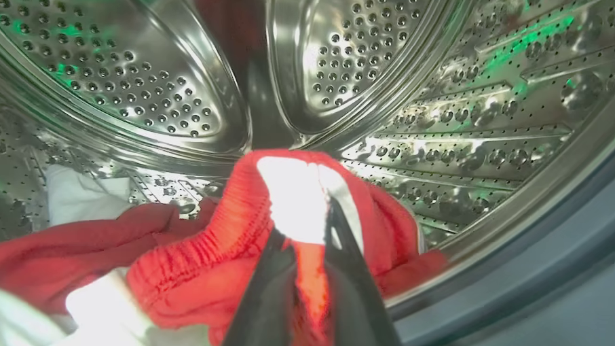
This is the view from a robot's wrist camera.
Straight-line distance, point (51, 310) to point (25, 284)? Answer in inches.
Roughly 0.6 inches
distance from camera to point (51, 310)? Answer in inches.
Roughly 5.5 inches
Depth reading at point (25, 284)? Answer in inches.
Roughly 5.4 inches
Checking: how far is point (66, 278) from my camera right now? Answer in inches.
Roughly 5.8 inches
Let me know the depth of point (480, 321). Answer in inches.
Roughly 5.3 inches
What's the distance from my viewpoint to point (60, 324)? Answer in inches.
Roughly 5.2 inches
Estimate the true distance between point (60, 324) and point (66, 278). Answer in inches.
Roughly 0.9 inches
